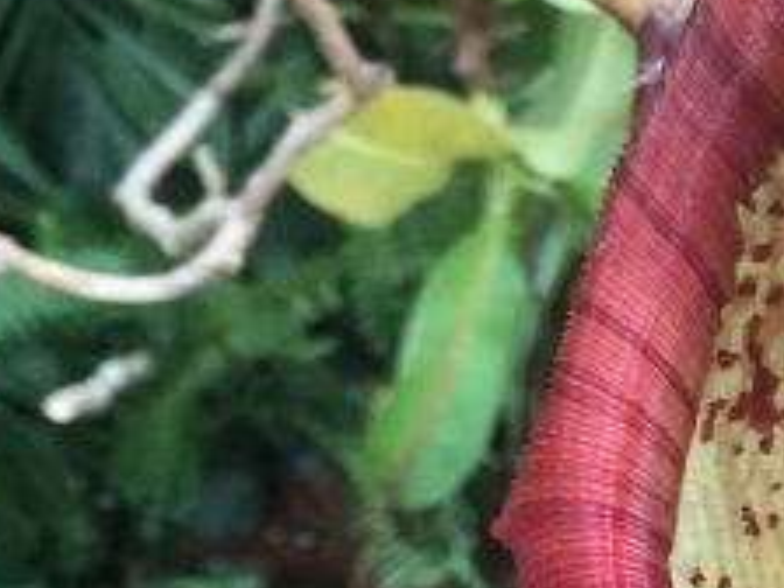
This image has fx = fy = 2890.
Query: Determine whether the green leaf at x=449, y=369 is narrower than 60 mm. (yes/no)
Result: Yes.
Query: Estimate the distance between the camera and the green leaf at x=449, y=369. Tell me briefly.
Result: Close to 1125 mm.
